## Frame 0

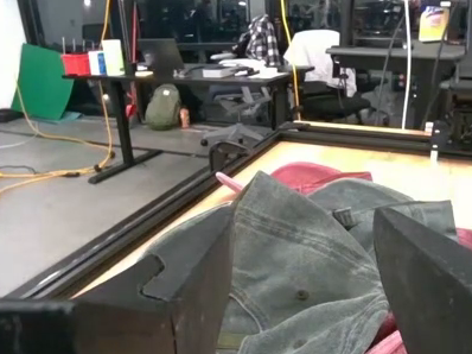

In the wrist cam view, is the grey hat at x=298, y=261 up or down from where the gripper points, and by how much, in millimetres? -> Down 125 mm
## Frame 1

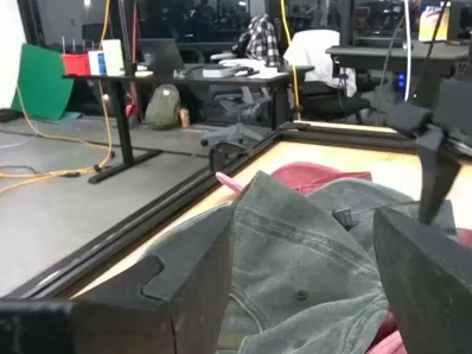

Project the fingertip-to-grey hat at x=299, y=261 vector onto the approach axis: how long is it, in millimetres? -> 160 mm
